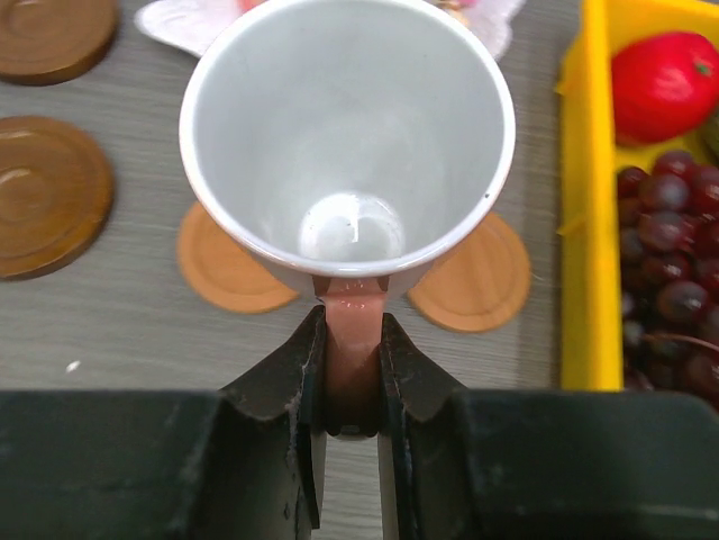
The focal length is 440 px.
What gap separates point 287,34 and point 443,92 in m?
0.046

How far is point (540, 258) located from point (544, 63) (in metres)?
0.179

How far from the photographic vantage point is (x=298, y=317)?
0.270 meters

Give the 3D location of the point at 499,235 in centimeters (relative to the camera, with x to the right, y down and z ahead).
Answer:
(9.4, -2.3, 29.8)

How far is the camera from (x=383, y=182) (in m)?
0.162

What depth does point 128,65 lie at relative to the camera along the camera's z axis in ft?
1.040

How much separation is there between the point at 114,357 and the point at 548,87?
372 millimetres

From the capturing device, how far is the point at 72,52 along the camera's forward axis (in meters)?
0.304

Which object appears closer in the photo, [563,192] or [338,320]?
[338,320]

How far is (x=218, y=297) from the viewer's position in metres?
0.262

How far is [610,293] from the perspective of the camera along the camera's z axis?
0.755 feet

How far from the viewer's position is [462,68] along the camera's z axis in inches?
4.58

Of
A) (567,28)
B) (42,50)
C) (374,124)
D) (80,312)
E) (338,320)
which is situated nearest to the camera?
(338,320)

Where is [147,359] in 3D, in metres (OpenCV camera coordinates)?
(-0.123, 0.052, 0.251)

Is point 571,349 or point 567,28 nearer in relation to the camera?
point 571,349

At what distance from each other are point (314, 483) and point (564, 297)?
25.1 cm

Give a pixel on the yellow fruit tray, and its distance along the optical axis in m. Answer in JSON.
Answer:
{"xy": [583, 225], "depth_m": 0.273}

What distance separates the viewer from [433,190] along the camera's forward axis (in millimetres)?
143
